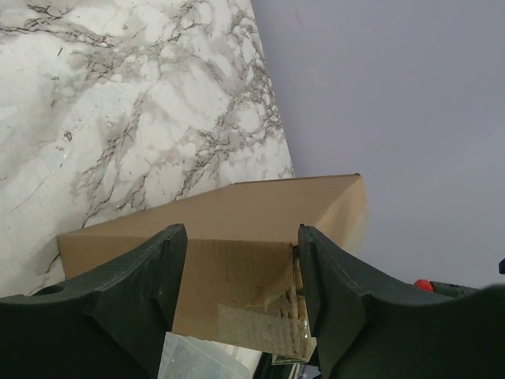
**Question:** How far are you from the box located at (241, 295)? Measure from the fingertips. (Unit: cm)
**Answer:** About 3.7 cm straight-line.

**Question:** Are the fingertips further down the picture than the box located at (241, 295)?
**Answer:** No.

